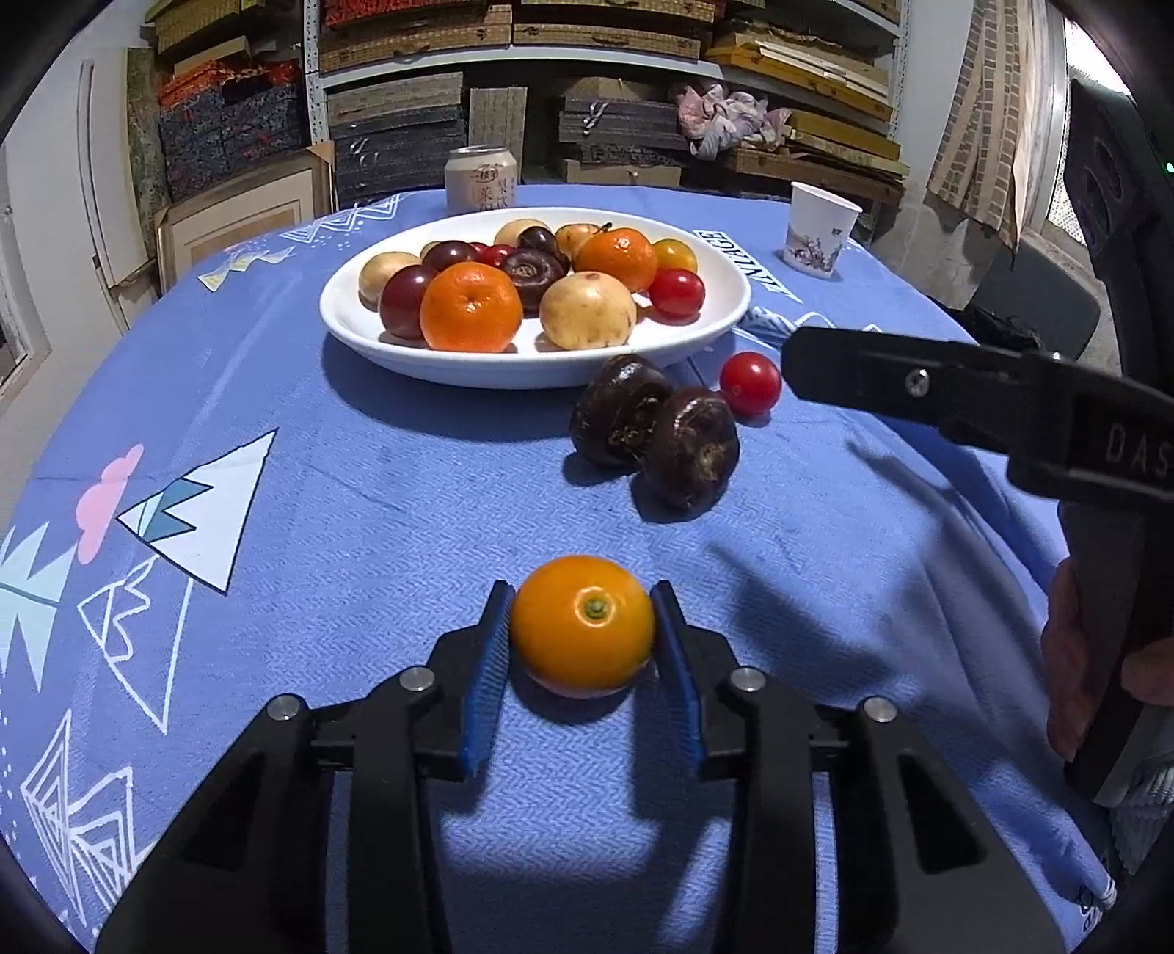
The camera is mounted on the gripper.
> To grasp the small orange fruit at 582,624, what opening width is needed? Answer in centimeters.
3.5 centimeters wide.
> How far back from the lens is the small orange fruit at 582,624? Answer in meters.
The depth is 0.096 meters.
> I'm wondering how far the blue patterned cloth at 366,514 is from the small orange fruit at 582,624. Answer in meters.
approx 0.104 meters
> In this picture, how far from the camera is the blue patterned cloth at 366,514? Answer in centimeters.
Approximately 15.7 centimeters.
